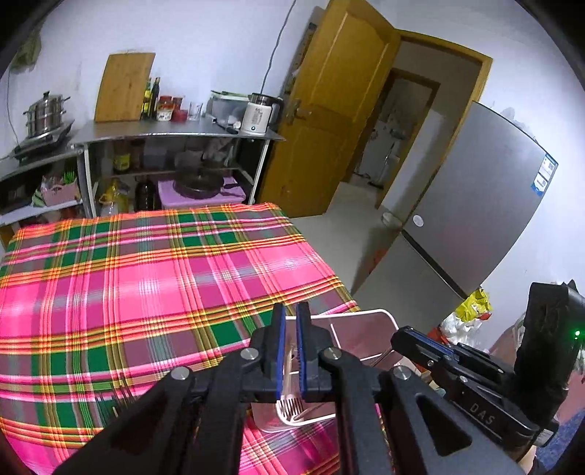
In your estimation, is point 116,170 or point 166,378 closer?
point 166,378

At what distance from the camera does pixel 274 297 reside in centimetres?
38.1

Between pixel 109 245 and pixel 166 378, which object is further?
pixel 109 245

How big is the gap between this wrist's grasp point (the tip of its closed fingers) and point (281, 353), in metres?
0.050

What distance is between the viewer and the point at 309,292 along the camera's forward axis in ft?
1.346

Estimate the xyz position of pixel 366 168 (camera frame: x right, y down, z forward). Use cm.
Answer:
(126.6, -136.0, 336.6)

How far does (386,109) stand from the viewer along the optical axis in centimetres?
266.1

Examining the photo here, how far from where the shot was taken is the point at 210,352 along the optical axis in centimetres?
27.2

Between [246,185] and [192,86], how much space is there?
78.5 centimetres

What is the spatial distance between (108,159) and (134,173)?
0.203m

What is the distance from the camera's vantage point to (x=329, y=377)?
0.070m

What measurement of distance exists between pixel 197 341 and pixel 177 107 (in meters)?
1.376

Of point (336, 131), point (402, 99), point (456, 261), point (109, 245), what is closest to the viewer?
point (109, 245)

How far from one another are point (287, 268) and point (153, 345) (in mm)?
284

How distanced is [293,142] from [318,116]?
0.839 ft

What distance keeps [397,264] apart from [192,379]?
1.159 meters

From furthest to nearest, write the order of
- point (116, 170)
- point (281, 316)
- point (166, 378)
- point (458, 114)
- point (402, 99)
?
1. point (402, 99)
2. point (458, 114)
3. point (116, 170)
4. point (281, 316)
5. point (166, 378)

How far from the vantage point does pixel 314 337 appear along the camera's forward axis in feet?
0.292

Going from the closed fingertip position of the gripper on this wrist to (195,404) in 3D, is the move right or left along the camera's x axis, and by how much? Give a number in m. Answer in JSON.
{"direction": "left", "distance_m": 0.030}

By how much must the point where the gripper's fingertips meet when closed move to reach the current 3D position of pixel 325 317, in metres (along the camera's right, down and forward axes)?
(0.036, 0.031, 0.083)

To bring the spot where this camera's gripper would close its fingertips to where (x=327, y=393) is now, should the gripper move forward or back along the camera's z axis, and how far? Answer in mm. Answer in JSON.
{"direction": "back", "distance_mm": 66}

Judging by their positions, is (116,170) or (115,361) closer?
(115,361)

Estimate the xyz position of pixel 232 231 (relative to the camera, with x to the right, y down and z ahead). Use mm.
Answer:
(-124, -43, 484)

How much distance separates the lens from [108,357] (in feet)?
0.658

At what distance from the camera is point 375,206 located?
2.946 metres

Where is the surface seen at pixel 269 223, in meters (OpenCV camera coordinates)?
(-0.047, -0.069, 0.547)

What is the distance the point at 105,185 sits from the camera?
99.0 centimetres
